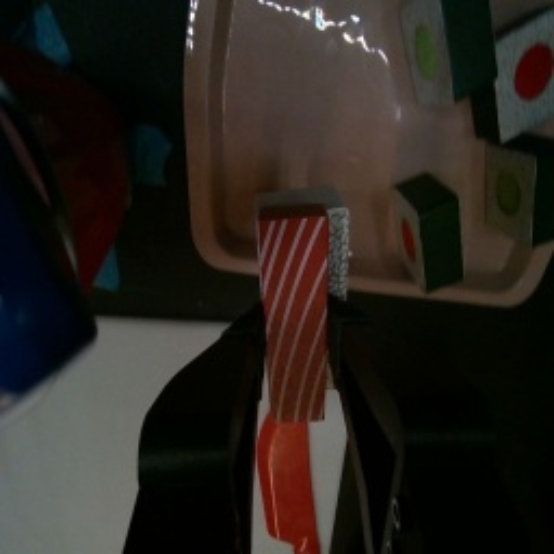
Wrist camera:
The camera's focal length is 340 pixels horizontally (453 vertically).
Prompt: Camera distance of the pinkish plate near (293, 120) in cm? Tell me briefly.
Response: 17.7 centimeters from the camera.

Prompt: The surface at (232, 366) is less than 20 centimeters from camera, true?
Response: Yes

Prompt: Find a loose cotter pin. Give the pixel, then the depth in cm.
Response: I don't see a loose cotter pin.

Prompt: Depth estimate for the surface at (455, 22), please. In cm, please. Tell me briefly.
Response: The depth is 13.4 centimeters.

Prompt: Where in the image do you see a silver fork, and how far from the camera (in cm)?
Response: I'd need a view that shows the silver fork, and this one doesn't.

